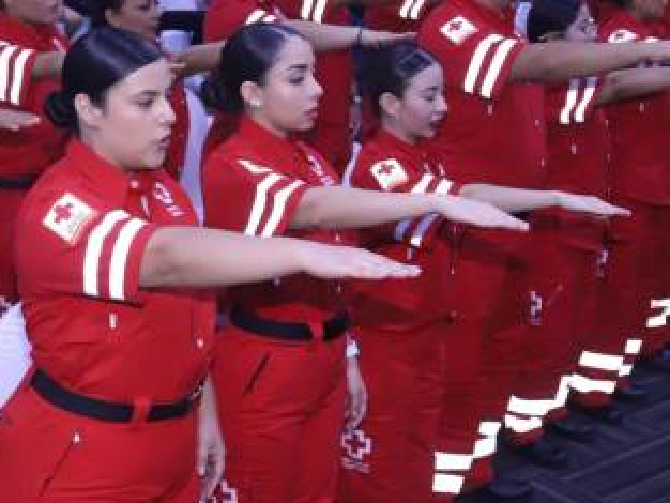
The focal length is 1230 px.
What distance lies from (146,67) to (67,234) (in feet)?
1.09

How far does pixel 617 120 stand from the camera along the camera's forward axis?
14.5 feet

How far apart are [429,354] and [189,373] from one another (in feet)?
3.62

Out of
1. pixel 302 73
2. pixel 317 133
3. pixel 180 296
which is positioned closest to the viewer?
pixel 180 296

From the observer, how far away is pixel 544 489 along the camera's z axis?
4123mm

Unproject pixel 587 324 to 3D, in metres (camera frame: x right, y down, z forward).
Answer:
(0.90, 0.26, 4.43)

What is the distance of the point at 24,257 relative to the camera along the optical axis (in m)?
2.04

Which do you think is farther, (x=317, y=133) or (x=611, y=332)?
(x=317, y=133)

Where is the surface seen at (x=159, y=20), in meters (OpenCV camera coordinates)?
(-0.60, -0.78, 4.14)

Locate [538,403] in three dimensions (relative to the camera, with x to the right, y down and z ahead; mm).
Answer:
(697, 524, 4262)

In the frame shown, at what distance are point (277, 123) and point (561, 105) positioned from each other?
5.34 ft

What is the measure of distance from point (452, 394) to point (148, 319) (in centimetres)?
174

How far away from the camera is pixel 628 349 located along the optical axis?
4.77 meters

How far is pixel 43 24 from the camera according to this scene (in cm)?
383

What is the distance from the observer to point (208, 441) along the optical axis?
2455 millimetres

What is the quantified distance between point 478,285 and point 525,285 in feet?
1.49

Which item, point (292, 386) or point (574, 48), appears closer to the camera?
point (292, 386)

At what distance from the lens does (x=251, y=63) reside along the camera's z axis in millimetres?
2574

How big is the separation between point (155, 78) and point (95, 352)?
478mm

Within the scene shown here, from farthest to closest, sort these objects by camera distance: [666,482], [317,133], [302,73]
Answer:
[317,133]
[666,482]
[302,73]

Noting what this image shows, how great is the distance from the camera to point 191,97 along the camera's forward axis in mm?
5990

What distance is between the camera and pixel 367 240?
9.96 feet

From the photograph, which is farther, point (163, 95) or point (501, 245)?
point (501, 245)
